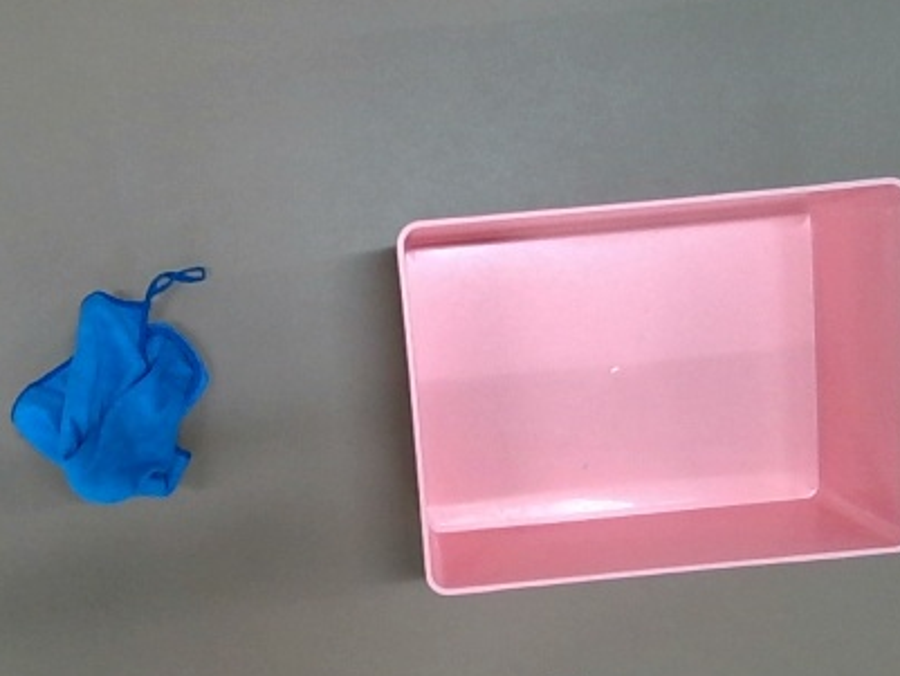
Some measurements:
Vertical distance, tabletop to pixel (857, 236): 49mm
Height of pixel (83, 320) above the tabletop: 19mm
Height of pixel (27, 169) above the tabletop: 0mm
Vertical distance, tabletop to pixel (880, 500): 66mm
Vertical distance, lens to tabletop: 641mm
